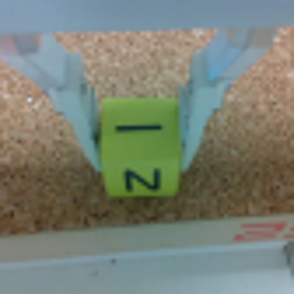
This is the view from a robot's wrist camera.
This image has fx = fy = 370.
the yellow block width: 32 millimeters
